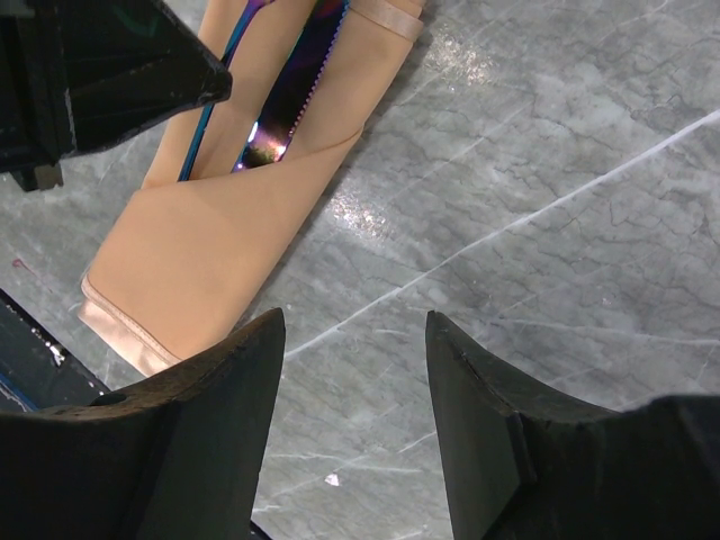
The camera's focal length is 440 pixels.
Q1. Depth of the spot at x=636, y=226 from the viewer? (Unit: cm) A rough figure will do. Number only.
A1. 18

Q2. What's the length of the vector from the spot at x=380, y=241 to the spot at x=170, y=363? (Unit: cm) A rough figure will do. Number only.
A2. 14

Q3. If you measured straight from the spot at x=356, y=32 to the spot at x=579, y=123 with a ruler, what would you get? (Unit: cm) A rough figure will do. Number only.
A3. 10

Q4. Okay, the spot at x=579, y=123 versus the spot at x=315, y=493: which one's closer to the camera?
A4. spot at x=579, y=123

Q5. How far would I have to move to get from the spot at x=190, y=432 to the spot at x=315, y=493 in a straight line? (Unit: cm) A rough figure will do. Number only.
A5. 22

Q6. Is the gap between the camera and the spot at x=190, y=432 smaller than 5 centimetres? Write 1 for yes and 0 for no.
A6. 0

